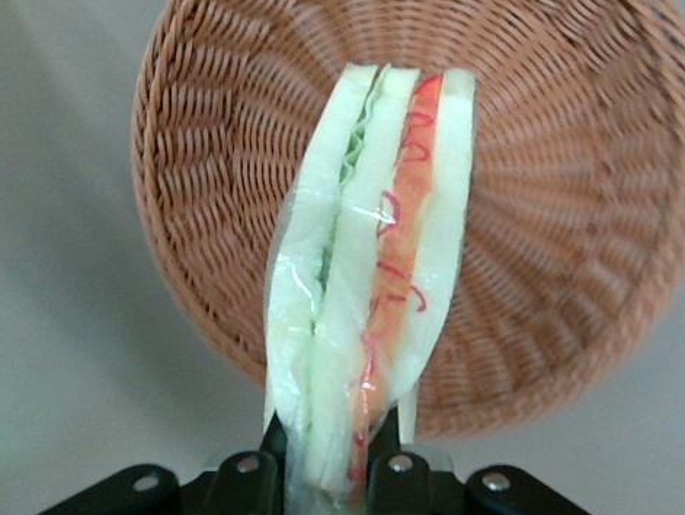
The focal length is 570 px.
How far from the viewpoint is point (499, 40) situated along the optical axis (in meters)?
0.290

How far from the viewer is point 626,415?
0.345 m

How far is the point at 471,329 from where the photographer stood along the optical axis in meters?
0.336

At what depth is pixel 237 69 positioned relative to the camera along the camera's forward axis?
0.325m

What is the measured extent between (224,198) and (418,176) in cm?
19.9

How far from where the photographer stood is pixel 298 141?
32.9 cm

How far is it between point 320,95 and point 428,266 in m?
0.186

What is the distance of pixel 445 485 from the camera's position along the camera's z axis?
0.382 feet

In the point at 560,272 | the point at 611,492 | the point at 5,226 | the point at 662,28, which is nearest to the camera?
the point at 662,28

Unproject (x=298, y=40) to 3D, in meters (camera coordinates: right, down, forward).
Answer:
(-0.024, -0.123, 0.316)

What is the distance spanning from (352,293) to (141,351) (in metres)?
0.302

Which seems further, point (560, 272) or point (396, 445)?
point (560, 272)

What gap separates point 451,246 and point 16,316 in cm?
38.0

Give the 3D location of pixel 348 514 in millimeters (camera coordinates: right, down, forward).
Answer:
(2, 62, 138)

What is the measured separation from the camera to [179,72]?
0.304 metres

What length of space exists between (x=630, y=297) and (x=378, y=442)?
20.3cm

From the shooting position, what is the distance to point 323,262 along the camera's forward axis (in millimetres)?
162

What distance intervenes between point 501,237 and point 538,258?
0.025 metres

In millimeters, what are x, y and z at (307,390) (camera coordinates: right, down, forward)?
(-9, 34, 148)

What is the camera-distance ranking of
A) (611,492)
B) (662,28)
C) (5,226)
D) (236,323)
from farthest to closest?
(5,226)
(611,492)
(236,323)
(662,28)

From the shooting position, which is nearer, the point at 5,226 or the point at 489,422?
the point at 489,422

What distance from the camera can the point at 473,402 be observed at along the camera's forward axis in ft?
1.036

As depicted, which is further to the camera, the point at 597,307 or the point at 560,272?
the point at 560,272
